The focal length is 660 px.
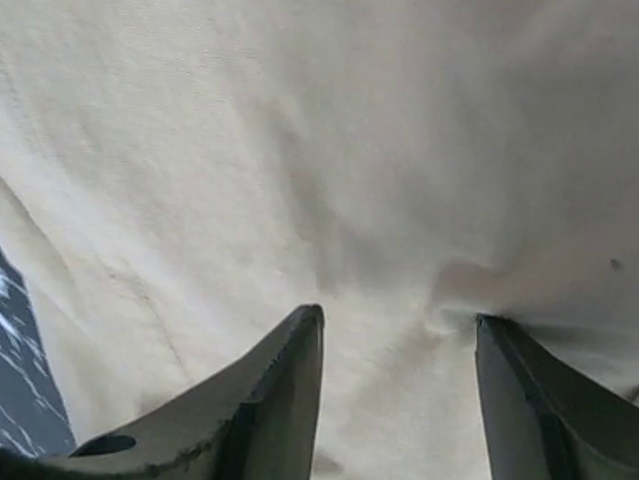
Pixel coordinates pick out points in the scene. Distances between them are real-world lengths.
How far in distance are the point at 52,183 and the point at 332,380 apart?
89mm

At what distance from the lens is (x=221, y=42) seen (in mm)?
134

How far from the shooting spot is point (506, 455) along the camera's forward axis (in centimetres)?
10.1

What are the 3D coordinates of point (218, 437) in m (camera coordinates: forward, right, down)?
(0.078, -0.011, 0.023)

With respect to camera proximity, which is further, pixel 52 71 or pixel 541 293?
pixel 52 71

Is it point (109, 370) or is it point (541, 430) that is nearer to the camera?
point (541, 430)

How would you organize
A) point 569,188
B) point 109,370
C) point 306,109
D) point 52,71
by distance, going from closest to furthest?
point 569,188 < point 306,109 < point 52,71 < point 109,370

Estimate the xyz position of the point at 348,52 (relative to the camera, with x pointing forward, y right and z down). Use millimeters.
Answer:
(120, 6, -34)

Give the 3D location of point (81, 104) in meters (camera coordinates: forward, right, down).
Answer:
(0.162, -0.056, -0.032)

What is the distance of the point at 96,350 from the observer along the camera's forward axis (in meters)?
0.228

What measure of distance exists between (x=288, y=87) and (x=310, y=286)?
0.161 ft

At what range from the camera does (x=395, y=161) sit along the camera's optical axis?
0.125 metres

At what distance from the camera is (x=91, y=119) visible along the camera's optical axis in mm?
163

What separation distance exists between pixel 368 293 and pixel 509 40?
0.216 feet

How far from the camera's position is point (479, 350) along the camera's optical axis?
0.133 metres

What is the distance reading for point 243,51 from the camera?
0.132 metres

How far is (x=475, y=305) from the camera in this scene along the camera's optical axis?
0.429ft

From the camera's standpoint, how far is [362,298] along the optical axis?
0.149 m

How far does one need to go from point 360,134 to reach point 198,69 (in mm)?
39

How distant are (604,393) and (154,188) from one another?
0.116m

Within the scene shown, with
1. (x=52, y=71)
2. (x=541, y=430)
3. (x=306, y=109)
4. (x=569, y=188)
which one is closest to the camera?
(x=541, y=430)

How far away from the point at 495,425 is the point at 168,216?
96 mm

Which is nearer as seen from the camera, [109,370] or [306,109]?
[306,109]
